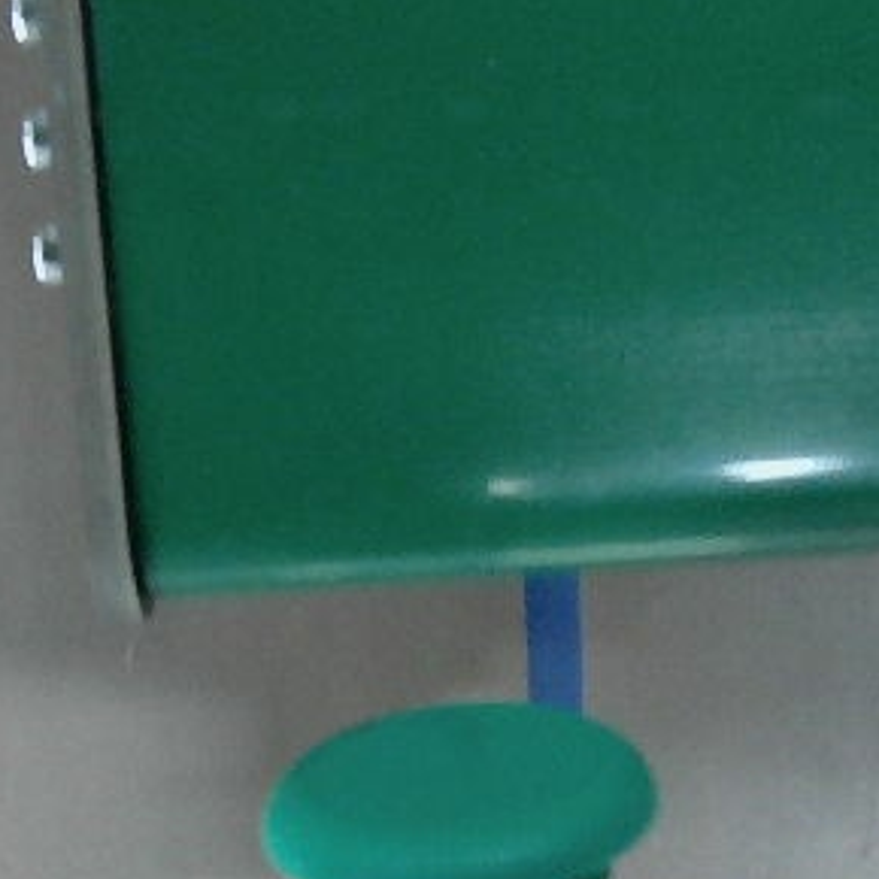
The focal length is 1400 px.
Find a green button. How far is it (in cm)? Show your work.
Location: (456, 807)
Edges: (268, 807), (653, 807)
Apparent size = 653 - 268 = 385 px
Real size: about 4.2 cm
Depth = focal length * real size / apparent size = 1400 * 4.2 / 385 = 15.3 cm
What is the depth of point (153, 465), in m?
0.173
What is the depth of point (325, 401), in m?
0.173
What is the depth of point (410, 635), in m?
0.247
